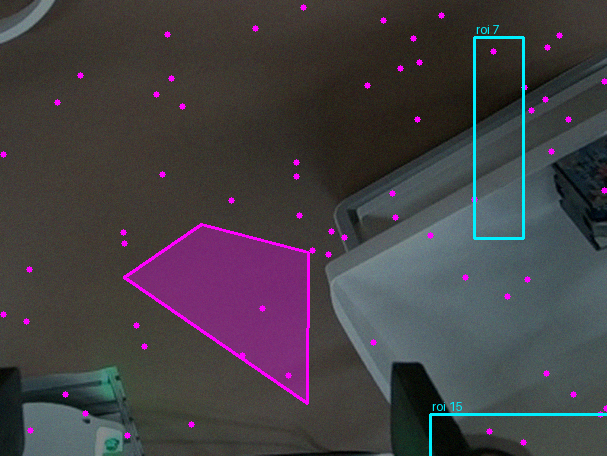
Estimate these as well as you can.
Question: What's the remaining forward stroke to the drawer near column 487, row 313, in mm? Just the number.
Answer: 178

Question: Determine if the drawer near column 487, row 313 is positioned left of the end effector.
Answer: no

